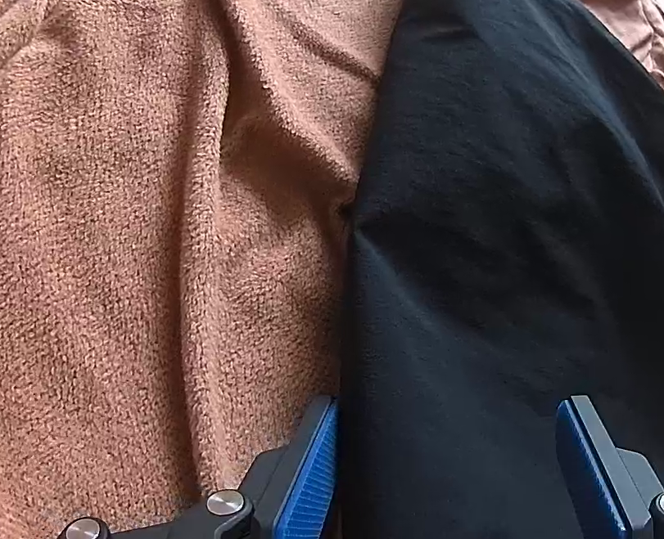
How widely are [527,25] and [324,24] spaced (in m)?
0.074

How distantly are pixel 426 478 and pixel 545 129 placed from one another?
115 mm

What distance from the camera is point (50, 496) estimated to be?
80 millimetres

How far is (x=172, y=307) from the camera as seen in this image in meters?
0.107

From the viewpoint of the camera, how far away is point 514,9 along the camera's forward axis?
0.161 m

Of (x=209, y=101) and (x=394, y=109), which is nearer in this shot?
(x=209, y=101)

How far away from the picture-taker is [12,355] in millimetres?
84

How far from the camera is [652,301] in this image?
0.165 metres

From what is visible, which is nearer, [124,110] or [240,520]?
[240,520]

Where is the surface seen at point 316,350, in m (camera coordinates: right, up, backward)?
(-0.004, -0.020, -0.122)

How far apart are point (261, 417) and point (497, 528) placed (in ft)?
0.213

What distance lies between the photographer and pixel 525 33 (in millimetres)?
158

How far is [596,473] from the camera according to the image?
0.079m

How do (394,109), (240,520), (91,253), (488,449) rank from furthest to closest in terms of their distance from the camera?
(394,109) > (488,449) > (91,253) > (240,520)

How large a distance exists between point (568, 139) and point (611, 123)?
1.03 inches

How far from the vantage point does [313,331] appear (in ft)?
0.405

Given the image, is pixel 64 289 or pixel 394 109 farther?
pixel 394 109

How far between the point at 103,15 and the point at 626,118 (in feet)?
0.699

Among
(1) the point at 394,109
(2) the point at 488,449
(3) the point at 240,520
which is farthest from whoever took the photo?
(1) the point at 394,109

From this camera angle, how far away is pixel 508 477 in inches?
4.74

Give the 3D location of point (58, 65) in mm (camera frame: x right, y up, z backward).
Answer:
(-70, 48, -103)

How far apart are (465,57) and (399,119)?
0.114 feet

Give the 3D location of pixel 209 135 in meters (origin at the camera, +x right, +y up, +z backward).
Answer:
(-0.030, 0.032, -0.116)
